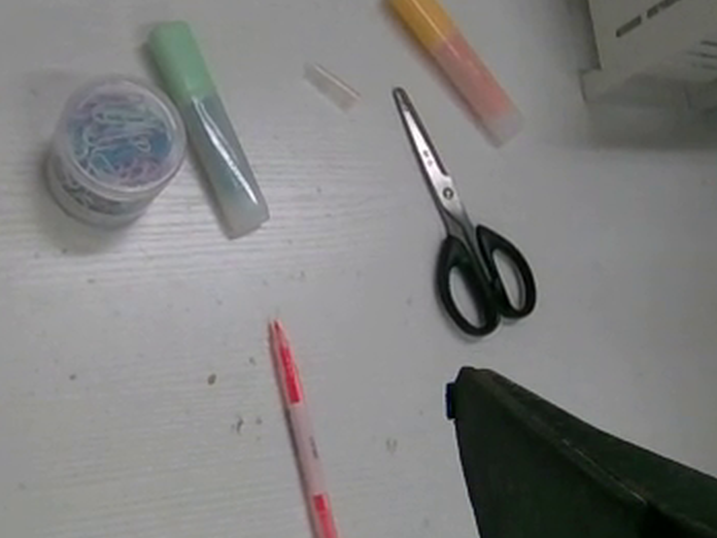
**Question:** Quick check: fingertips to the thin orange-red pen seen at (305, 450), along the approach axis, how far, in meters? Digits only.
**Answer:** 0.119

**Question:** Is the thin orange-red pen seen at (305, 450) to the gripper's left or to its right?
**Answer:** right

